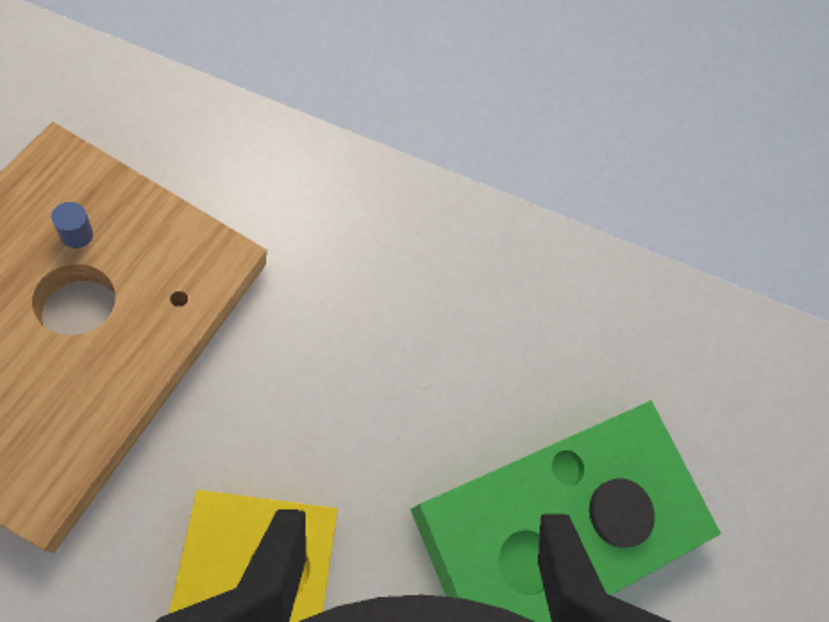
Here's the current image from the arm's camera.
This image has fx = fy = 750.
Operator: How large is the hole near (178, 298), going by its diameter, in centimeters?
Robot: 1.1
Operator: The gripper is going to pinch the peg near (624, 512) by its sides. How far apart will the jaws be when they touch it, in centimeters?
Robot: 4.2
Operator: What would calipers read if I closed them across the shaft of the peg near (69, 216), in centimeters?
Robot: 1.9
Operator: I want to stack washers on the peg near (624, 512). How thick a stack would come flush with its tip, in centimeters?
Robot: 0.7
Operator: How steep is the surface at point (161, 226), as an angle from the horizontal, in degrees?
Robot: 0
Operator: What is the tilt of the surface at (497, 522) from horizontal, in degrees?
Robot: 0
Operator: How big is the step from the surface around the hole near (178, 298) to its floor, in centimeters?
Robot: 1.8
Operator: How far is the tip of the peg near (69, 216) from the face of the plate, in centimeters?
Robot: 2.4
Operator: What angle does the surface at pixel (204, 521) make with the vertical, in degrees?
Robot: 90
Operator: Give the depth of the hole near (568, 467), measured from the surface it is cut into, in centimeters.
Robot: 0.8
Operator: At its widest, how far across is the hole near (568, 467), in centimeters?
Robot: 2.3
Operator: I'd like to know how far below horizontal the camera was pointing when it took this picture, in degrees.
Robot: 66
